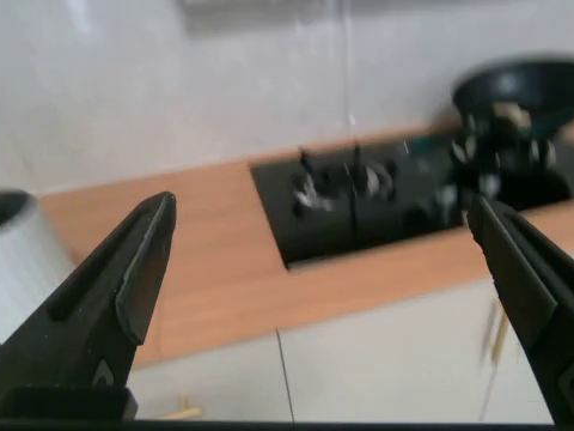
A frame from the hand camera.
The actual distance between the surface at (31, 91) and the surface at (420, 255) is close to 853mm.
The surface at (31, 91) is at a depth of 838mm.
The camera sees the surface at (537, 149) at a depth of 740mm.
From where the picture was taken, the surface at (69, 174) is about 951mm away.
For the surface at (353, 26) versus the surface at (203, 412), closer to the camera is the surface at (203, 412).
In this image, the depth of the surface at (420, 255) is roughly 599mm.
